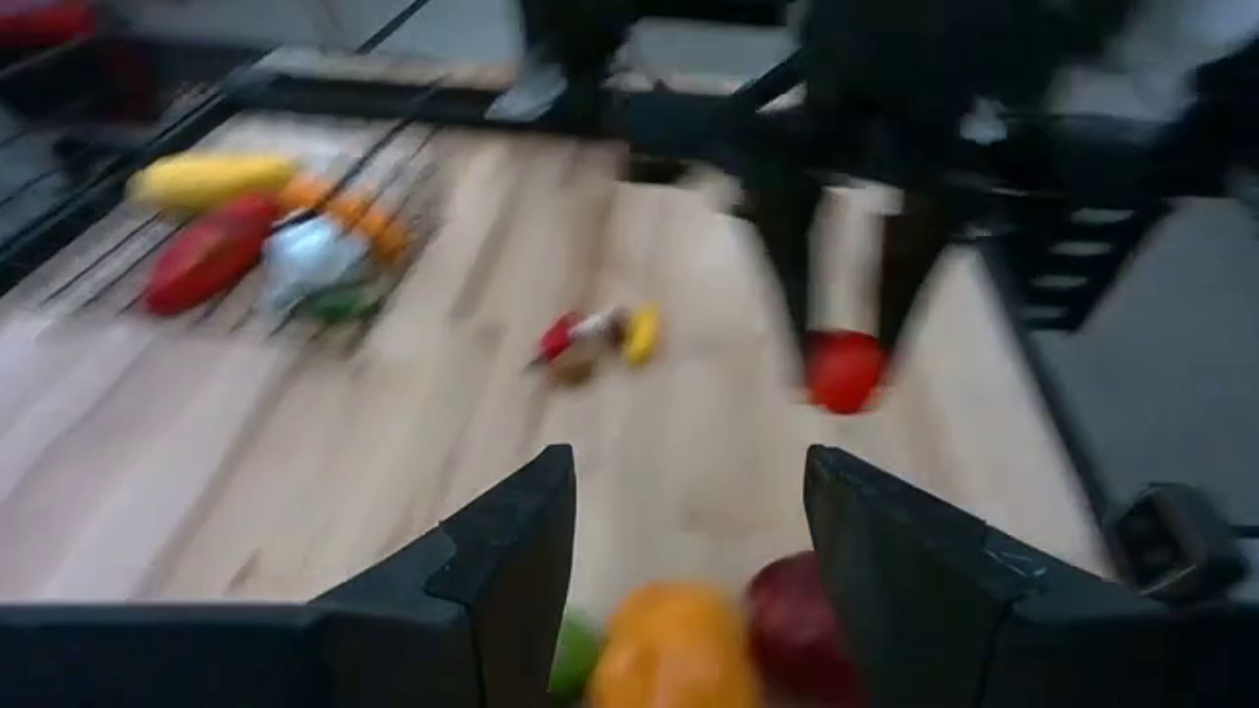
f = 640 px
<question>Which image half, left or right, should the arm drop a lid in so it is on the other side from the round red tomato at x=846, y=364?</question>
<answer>left</answer>
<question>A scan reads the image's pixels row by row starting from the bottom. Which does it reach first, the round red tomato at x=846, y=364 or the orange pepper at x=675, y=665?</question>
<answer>the orange pepper</answer>
